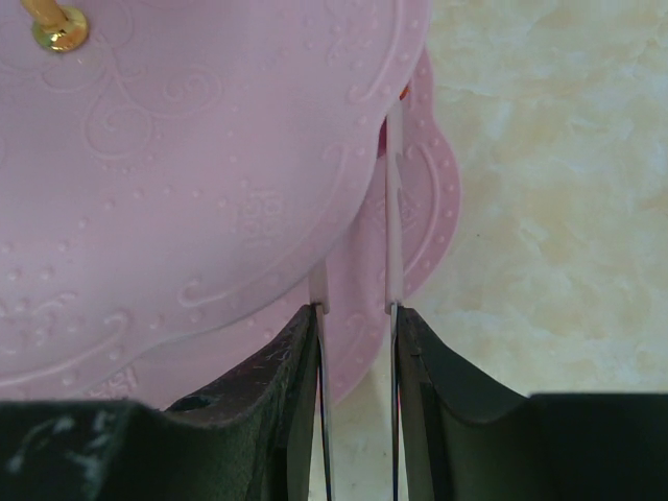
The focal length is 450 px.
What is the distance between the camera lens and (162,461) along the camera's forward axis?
0.038 m

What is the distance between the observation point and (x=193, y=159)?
11.6 centimetres

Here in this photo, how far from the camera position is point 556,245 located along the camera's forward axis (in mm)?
209

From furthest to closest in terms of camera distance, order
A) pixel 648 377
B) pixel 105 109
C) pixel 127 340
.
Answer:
pixel 648 377
pixel 105 109
pixel 127 340

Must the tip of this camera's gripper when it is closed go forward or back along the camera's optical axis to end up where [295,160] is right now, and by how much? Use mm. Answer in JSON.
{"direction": "back", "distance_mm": 37}

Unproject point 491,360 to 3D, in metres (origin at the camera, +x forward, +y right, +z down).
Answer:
(0.198, 0.071, 0.050)

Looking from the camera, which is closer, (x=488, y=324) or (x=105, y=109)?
(x=105, y=109)

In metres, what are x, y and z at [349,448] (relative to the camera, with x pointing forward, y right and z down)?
(0.195, 0.007, 0.086)

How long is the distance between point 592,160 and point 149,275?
8.39 inches

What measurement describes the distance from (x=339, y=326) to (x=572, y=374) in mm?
107

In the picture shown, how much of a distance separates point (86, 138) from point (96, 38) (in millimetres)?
31

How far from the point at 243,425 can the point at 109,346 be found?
0.062 m

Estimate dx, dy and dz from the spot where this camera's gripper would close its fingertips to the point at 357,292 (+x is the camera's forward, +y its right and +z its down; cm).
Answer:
(4.7, 0.1, -0.3)

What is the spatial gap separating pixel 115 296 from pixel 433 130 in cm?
17.1

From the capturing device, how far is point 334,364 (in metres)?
0.196

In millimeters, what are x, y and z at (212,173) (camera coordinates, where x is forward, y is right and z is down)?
(114, -29, -19)

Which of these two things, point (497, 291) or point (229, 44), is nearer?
point (229, 44)

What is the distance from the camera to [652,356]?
19.2cm

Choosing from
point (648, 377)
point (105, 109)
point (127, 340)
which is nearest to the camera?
point (127, 340)

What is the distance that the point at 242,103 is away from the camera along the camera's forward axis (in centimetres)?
11.9

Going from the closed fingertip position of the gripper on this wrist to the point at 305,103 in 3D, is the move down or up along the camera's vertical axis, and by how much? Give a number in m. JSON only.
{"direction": "up", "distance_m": 0.058}

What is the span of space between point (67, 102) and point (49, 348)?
0.208 feet

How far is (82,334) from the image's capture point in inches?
4.02

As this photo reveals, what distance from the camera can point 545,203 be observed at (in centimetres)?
21.5

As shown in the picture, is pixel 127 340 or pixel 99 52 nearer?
pixel 127 340

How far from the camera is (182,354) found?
20.6 cm

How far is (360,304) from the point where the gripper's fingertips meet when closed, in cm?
4.6
